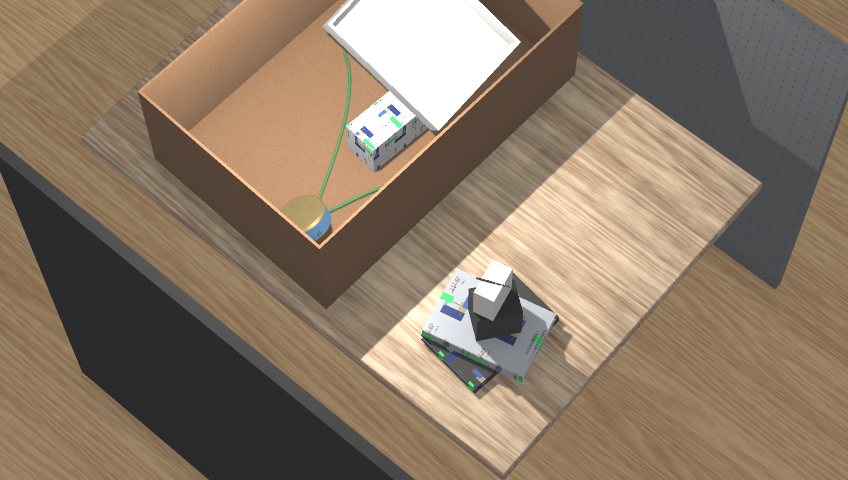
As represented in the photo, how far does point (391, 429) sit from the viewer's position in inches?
154.87

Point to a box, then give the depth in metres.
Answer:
(491,292), 3.020 metres

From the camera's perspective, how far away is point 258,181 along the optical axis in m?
3.31

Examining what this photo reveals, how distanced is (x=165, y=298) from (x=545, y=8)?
0.79m

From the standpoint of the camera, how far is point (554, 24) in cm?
332.2

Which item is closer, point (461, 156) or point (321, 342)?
point (461, 156)

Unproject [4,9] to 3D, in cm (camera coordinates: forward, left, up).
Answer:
(436.8, 91.2, 50.1)

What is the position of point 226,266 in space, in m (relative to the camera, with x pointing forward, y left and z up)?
(4.092, 0.402, -0.054)

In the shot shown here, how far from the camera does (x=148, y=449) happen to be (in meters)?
3.92

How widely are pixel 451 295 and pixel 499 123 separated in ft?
0.99

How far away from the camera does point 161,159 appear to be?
10.860 ft

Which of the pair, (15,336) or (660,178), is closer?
(660,178)

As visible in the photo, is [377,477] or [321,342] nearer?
[377,477]

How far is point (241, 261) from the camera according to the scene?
10.669ft

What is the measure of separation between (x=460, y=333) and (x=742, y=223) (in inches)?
39.41

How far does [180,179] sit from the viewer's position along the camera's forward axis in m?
3.31

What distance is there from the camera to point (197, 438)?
3.68 metres

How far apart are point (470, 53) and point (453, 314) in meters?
0.44
